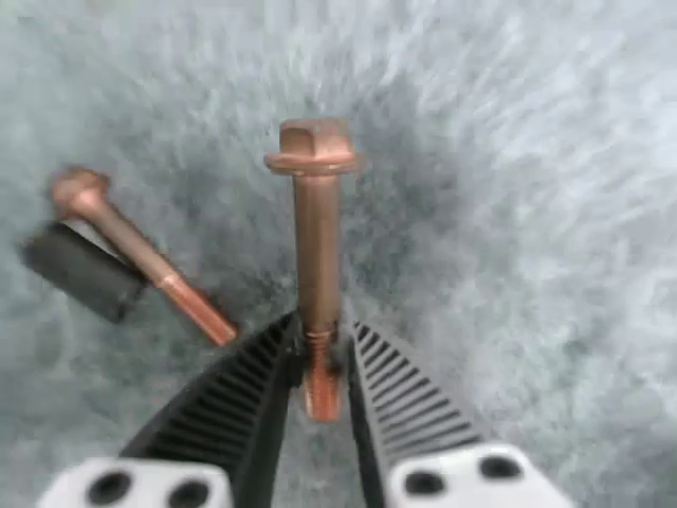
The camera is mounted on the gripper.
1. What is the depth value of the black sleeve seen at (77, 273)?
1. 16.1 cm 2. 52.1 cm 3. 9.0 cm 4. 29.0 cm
1. 16.1 cm
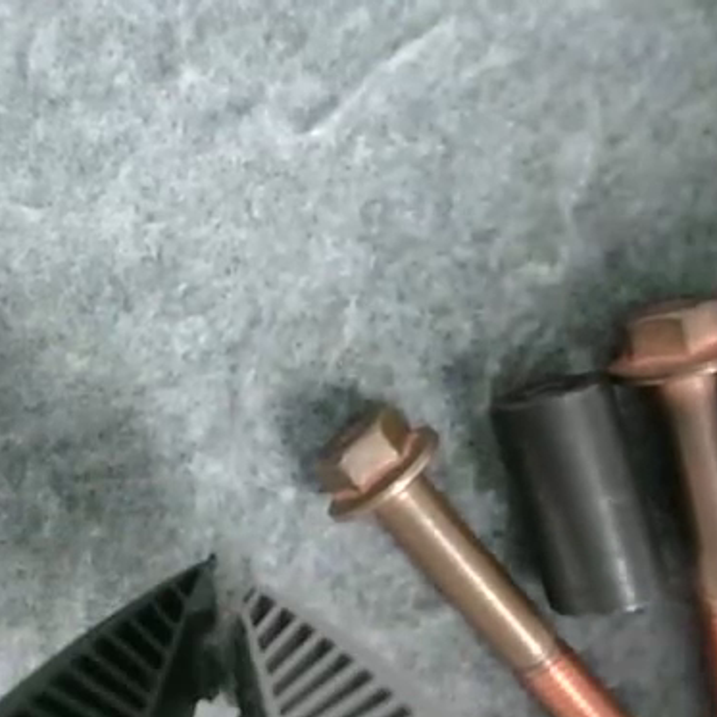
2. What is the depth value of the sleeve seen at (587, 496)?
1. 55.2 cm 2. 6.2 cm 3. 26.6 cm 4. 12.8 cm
4. 12.8 cm
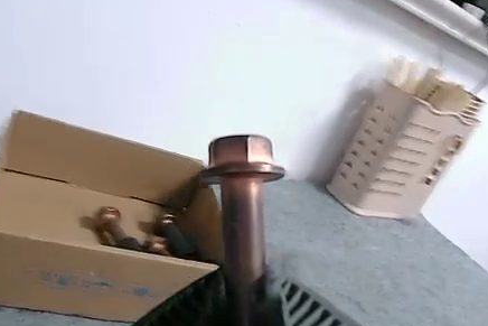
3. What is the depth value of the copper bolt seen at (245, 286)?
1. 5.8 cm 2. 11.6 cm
2. 11.6 cm
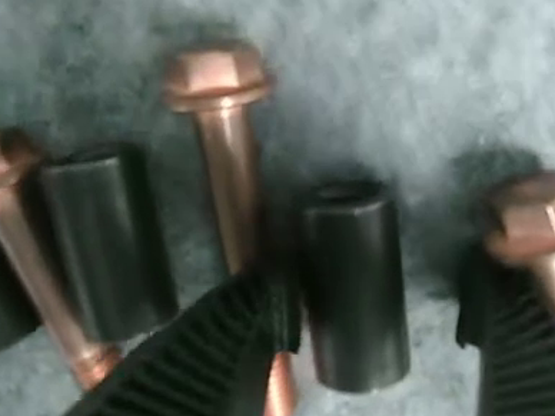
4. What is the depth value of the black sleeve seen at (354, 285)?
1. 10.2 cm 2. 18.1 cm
1. 10.2 cm
